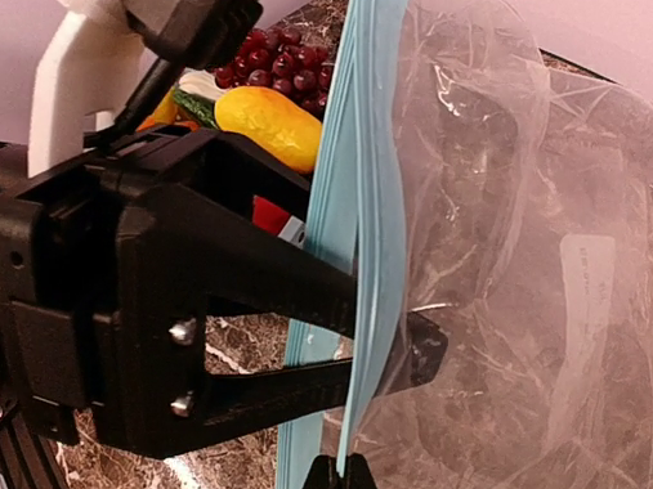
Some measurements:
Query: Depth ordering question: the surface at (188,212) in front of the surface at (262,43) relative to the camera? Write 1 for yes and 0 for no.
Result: 1
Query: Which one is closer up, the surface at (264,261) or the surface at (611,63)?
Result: The surface at (264,261)
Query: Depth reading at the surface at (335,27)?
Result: 59.3 centimetres
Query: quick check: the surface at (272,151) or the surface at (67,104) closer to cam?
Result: The surface at (67,104)
